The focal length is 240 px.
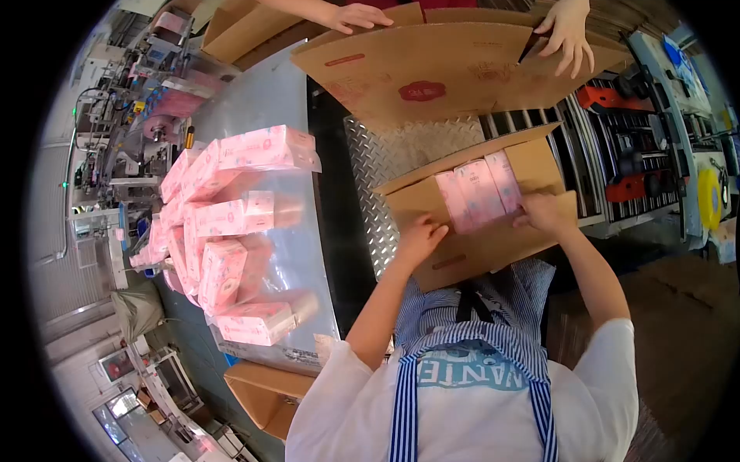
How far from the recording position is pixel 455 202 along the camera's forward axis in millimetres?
537

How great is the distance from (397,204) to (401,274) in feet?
0.670

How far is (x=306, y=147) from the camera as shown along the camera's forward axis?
21.70 inches

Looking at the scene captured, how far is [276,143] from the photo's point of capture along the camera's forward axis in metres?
0.465

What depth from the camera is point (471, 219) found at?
0.528 meters

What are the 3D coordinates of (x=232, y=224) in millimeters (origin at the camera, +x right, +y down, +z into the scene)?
(-350, -19, 537)

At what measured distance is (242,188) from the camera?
0.766 metres

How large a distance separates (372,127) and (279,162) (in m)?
0.435

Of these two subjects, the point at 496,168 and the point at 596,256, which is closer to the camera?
the point at 596,256

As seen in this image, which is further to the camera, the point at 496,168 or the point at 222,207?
the point at 222,207

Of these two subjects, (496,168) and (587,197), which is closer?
(496,168)

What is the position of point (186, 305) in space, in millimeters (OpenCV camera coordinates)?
(-1941, 742, 1859)

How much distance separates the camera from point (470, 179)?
20.51 inches

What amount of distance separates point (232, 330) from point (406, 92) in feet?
2.743

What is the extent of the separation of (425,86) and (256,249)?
70.4 cm

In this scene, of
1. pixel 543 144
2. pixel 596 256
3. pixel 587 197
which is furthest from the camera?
pixel 587 197

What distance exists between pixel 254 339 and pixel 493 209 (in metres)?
0.719

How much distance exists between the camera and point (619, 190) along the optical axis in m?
0.516

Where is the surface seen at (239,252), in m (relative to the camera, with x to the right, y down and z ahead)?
(-0.401, 0.060, 0.651)

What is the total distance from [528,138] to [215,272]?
2.984 ft

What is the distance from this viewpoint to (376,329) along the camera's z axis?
362 millimetres

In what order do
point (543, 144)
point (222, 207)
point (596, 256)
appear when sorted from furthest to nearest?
point (222, 207)
point (543, 144)
point (596, 256)

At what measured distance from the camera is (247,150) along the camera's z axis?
49.9 centimetres
